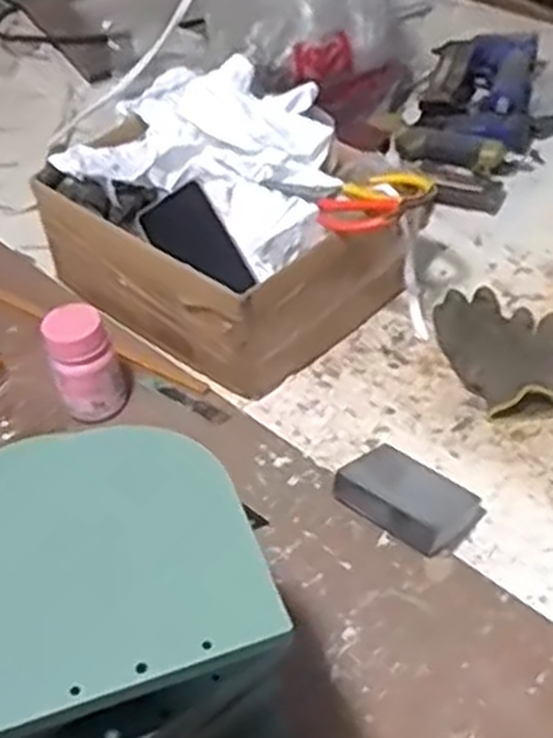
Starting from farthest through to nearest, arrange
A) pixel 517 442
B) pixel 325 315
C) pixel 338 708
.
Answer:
pixel 325 315
pixel 517 442
pixel 338 708

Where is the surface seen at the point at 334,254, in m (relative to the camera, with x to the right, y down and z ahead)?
(0.053, -0.101, 0.819)

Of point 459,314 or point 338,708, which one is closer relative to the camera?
point 338,708

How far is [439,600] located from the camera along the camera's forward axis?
648 millimetres

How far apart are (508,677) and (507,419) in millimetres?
271

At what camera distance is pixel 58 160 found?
2.942 feet

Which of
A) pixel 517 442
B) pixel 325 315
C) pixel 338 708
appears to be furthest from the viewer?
pixel 325 315

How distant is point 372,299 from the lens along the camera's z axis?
91.0cm

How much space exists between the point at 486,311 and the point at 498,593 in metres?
0.34

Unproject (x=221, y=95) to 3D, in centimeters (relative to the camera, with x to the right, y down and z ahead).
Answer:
(-5.5, -27.4, 93.4)

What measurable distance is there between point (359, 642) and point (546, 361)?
0.34 meters

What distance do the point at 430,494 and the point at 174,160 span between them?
0.45 m

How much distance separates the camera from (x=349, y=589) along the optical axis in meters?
0.66

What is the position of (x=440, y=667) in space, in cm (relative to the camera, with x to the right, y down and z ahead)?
(11.6, 21.1, 60.5)

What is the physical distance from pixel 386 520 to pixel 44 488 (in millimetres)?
307

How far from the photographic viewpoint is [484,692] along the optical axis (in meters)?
0.59

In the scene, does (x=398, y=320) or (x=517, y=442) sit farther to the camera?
(x=398, y=320)

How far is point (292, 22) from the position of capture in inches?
43.51

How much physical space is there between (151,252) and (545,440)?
407mm

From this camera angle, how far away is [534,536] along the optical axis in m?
0.70

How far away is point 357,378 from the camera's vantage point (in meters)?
0.87

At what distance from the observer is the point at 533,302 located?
91.9 centimetres

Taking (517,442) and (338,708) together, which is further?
(517,442)
